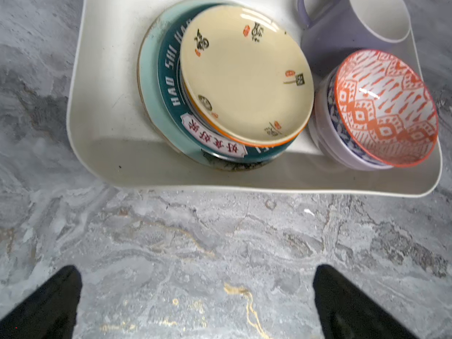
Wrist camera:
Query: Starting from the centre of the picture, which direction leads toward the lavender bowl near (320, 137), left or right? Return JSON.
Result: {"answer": "right"}
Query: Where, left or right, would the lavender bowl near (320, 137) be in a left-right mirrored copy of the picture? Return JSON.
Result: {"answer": "left"}
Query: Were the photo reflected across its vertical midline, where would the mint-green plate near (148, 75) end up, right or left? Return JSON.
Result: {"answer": "right"}
